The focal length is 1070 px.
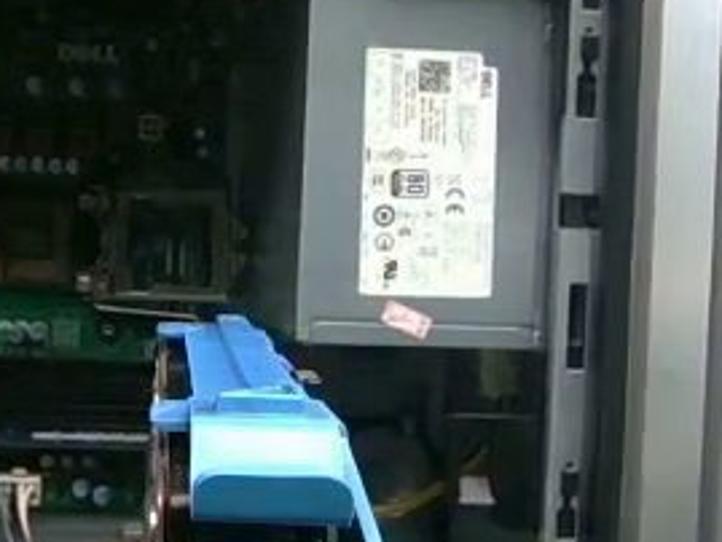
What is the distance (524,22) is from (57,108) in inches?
8.19

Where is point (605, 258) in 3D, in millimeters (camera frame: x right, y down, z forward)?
(74, -4, 347)

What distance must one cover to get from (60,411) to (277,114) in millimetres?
166

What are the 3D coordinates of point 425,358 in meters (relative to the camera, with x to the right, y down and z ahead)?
(0.028, 0.040, 0.506)

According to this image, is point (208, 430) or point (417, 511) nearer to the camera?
point (208, 430)

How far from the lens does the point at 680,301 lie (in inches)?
21.39

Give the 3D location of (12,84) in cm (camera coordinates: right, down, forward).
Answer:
(-15.1, -8.1, 44.4)

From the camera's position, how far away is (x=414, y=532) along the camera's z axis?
19.35 inches

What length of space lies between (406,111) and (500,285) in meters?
0.06

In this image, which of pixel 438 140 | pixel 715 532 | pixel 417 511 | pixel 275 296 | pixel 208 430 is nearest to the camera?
pixel 208 430

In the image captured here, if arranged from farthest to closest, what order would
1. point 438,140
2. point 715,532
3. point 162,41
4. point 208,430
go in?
1. point 715,532
2. point 162,41
3. point 438,140
4. point 208,430

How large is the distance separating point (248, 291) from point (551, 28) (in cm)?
16.4

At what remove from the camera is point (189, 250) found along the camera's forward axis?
46.2 cm

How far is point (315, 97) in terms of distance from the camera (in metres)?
0.34

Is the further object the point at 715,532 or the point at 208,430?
the point at 715,532

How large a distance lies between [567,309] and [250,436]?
23.9 centimetres

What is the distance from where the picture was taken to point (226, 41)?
1.526 ft

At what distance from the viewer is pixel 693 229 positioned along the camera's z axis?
54.3cm

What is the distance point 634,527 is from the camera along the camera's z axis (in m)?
0.54

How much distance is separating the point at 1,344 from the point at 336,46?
0.21 metres

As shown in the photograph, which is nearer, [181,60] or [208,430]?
[208,430]

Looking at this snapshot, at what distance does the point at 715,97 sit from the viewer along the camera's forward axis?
542 mm

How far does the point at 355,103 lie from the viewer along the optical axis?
338mm
